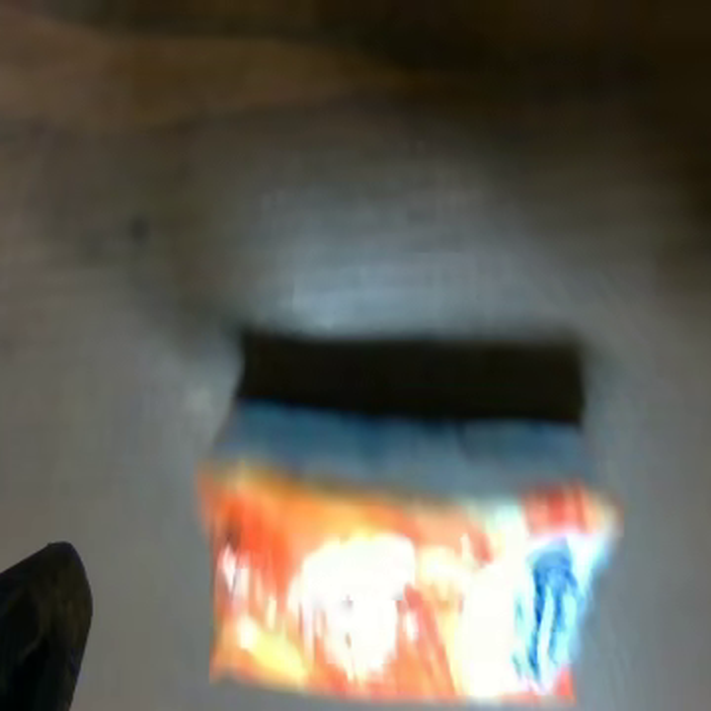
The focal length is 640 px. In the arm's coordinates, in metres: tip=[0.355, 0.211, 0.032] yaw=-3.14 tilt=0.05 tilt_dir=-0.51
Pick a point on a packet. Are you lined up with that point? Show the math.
Packet: at (403, 581)
Spot straight below the gripper: (400, 527)
Error right in the image ≈ 0.001 m
Error up in the image ≈ -0.010 m
Image right, in the arm's axes = (cos(yaw), sin(yaw)) = (cos(-3.14), sin(-3.14)) = (-1.000, -0.002)
Image up, in the arm's axes = (-sin(yaw), cos(yaw)) = (0.002, -1.000)
Move = error right × image right + error up × image up = 0.001 × (-1.000, -0.002) + (-0.010) × (0.002, -1.000) = (-0.001, 0.010) m
New position = tip + move = (0.355, 0.211) + (-0.001, 0.010) = (0.354, 0.221) m
Length of the move = √((-0.001)² + 0.010²) = 0.010 m
Lined up (within 0.02 m)? 0.010 < 0.02, so yes
